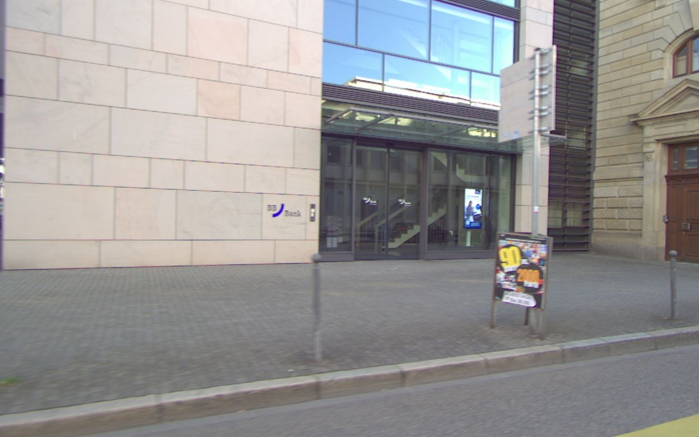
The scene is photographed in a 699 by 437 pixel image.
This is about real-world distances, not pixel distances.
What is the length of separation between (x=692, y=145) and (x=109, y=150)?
17560 mm

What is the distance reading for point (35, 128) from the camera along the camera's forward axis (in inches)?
359

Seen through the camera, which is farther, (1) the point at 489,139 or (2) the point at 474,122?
(1) the point at 489,139

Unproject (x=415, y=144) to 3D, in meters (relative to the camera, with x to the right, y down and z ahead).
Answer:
(2.01, -2.17, 13.73)

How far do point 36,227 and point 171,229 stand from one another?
2582mm

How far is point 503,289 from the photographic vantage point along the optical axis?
5899mm

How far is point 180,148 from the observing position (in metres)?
10.4

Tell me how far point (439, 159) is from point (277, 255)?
97.5ft

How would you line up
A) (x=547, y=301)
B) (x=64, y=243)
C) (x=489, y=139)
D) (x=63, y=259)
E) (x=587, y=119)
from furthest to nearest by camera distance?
(x=587, y=119)
(x=489, y=139)
(x=64, y=243)
(x=63, y=259)
(x=547, y=301)

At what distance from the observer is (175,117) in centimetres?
1027

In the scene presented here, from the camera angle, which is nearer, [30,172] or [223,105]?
[30,172]

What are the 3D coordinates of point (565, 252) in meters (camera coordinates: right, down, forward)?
(7.21, 1.09, 15.01)

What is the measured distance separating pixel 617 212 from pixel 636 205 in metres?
0.76

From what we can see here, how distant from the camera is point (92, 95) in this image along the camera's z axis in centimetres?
953

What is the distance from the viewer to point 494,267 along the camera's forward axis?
599 cm

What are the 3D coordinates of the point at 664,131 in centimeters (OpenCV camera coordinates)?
(1064, -284, 1522)

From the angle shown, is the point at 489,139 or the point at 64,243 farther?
the point at 489,139

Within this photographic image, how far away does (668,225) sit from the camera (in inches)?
620

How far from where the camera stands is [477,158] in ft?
132

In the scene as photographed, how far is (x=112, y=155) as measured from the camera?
976cm

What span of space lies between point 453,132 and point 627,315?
814cm

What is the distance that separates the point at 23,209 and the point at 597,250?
55.5 ft

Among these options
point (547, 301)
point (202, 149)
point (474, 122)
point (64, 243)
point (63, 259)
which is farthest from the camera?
point (474, 122)
